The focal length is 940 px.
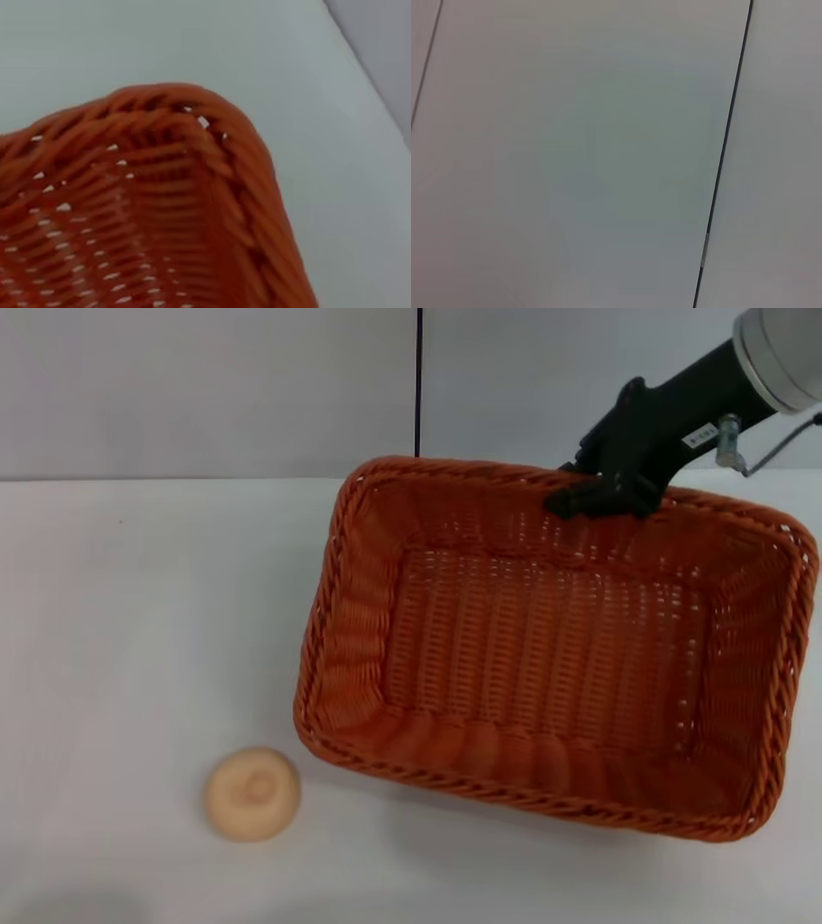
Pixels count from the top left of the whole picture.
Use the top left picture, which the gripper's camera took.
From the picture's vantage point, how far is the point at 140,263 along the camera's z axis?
0.323 metres

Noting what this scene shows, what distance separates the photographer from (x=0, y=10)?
45.8 centimetres

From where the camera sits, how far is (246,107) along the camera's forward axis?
439 mm

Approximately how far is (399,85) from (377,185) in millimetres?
48

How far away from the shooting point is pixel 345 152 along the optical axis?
0.431 meters

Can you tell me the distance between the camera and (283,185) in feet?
1.362

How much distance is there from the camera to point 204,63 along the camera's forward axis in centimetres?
45.2

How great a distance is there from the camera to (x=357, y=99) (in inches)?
17.74

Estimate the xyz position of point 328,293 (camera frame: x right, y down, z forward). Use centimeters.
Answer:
(4.9, 5.6, 38.5)

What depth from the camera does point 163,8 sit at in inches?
18.58

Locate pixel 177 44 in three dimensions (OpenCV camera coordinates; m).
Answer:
(-0.014, -0.053, 0.458)

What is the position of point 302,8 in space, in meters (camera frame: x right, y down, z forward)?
(0.048, -0.072, 0.483)

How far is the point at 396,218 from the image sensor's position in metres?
0.412

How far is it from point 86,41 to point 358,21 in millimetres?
129

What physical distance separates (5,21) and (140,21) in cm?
6.5
